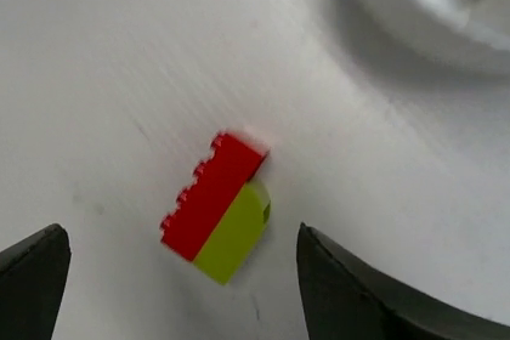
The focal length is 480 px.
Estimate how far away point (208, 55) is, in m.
0.246
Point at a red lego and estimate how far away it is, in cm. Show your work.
Position in the image: (221, 175)
Edge pixels: (173, 249), (246, 139)
Apparent size = sqrt((246 - 173)^2 + (249 - 139)^2) = 132 px
Actual size: about 6.4 cm
Distance from the camera = focal length * actual size / apparent size = 480 * 6.4 / 132 = 23.3 cm
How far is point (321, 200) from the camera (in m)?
0.242
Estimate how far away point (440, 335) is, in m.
0.067
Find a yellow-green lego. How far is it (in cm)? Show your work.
Position in the image: (232, 239)
Edge pixels: (220, 220), (255, 243)
Apparent size = sqrt((255 - 220)^2 + (243 - 220)^2) = 42 px
Actual size: about 2.0 cm
Distance from the camera = focal length * actual size / apparent size = 480 * 2.0 / 42 = 22.9 cm
